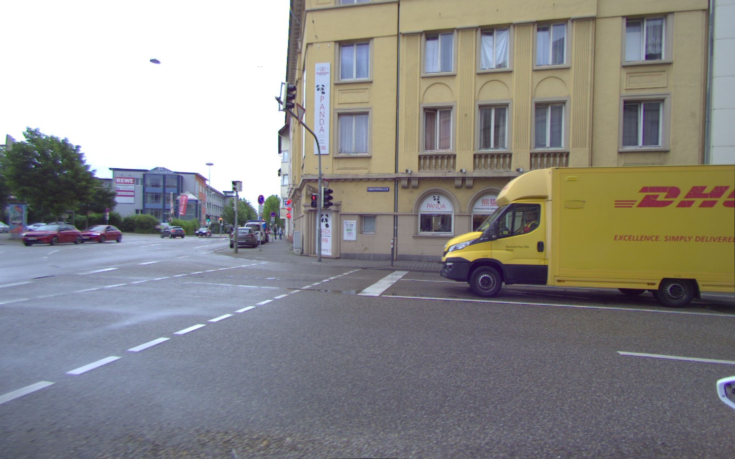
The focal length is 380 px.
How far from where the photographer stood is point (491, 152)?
15947mm

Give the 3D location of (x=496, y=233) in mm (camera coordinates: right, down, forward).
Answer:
(2775, 30, 8294)

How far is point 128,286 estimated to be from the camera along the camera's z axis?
8591mm

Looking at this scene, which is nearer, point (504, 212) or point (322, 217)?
point (504, 212)

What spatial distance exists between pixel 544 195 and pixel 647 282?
264cm

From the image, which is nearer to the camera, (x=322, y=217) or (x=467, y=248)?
(x=467, y=248)

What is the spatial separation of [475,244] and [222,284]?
611 cm

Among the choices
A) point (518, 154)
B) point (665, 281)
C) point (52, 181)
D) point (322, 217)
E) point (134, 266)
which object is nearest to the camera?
point (665, 281)

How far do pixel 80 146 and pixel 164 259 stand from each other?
3370 centimetres

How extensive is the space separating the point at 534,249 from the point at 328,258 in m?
10.4

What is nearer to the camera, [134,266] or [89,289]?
[89,289]

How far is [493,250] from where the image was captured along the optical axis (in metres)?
8.39

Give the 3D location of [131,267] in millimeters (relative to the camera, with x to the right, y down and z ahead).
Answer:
(-7722, 1093, 12198)

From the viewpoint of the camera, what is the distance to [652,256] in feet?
25.5

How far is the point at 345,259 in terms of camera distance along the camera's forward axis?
663 inches

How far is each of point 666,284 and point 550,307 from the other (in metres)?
2.69

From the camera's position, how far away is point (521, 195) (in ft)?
27.4

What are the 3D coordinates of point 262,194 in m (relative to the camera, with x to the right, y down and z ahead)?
(-6.47, -2.15, 22.54)

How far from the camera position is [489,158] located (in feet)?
53.0

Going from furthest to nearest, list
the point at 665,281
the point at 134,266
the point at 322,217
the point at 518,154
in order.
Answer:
the point at 322,217, the point at 518,154, the point at 134,266, the point at 665,281

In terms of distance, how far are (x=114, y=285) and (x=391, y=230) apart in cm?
1091

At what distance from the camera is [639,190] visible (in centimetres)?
782

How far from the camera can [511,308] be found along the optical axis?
7199 millimetres
